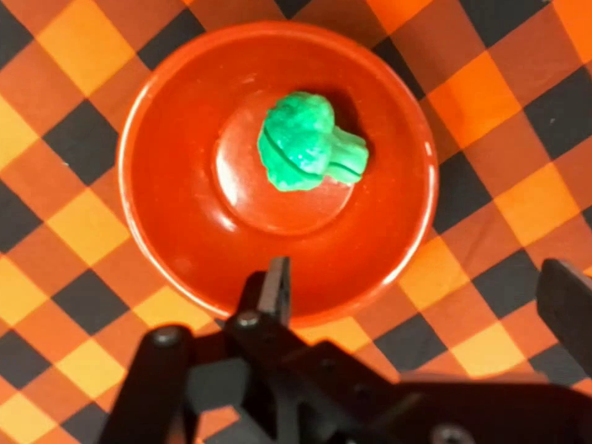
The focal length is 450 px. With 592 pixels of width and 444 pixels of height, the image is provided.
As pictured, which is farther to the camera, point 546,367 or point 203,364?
point 546,367

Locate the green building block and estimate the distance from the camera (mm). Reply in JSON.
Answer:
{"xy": [299, 142], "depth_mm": 224}

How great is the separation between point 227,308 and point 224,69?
0.14 meters

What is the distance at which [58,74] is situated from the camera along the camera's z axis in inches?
11.08

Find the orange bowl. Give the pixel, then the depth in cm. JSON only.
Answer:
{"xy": [172, 161], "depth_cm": 27.5}

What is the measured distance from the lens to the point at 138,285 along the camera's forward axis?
1.078ft

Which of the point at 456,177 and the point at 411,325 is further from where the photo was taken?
the point at 411,325

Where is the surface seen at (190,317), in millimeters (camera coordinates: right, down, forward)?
(-76, 70, 335)

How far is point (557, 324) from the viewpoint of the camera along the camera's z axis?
143 millimetres

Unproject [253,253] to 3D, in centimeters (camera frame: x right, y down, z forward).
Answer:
(-2.7, 2.1, 29.5)

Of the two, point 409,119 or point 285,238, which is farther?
point 285,238

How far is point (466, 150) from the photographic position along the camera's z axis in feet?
0.89

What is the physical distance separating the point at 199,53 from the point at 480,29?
0.506 ft

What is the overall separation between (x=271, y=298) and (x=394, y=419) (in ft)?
0.19

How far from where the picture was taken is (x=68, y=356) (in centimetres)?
35.6

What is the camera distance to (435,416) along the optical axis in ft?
0.25

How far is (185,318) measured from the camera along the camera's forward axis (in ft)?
1.10

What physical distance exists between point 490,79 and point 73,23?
0.796ft

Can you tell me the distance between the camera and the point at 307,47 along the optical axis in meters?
0.22
